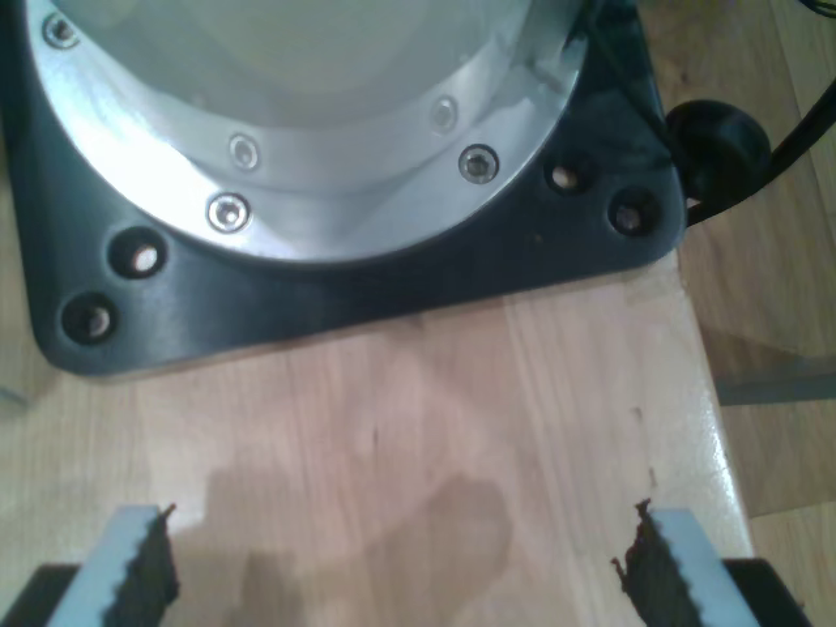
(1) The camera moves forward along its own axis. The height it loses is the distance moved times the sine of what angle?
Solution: 85°
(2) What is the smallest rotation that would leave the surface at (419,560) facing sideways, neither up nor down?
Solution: 90°
